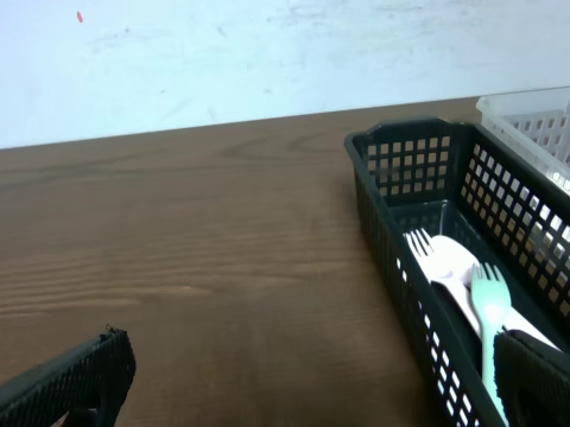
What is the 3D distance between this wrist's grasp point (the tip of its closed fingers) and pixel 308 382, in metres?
0.179

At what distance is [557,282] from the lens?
0.255 metres

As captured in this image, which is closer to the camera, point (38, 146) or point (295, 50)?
point (295, 50)

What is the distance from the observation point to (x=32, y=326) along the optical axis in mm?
319

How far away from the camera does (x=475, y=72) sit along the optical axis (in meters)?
0.588

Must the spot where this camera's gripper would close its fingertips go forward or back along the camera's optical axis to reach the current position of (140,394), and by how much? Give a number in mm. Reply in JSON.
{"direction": "forward", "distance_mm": 167}

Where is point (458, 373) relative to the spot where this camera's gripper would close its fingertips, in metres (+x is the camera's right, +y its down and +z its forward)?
(0.074, 0.039, 0.074)

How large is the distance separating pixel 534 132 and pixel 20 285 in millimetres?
532

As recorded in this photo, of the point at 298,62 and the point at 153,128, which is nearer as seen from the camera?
the point at 298,62

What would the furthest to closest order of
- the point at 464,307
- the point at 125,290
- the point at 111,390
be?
the point at 125,290, the point at 464,307, the point at 111,390

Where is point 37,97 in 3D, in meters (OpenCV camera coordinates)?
(-0.354, -0.166, 0.570)

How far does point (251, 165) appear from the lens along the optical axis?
0.496 m

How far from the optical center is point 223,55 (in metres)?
0.546

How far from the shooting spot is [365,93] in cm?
59.4

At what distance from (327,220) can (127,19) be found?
1.250 feet

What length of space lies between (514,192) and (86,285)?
0.371 metres

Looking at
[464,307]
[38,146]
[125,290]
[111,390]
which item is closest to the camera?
[111,390]

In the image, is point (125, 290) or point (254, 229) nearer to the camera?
point (125, 290)

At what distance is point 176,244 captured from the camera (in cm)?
38.3

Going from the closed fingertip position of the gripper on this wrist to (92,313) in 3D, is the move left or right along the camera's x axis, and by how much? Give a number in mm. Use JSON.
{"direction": "left", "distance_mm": 162}

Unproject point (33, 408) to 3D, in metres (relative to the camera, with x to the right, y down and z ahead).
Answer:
(-0.043, 0.034, 0.068)

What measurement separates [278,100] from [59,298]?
39.6cm

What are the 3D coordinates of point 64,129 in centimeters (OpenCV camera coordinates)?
(-33.2, -12.6, 59.9)

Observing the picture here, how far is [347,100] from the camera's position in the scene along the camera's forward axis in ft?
1.964

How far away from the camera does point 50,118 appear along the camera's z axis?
588 mm

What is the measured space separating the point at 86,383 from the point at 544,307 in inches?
11.83

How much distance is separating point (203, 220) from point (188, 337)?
0.146m
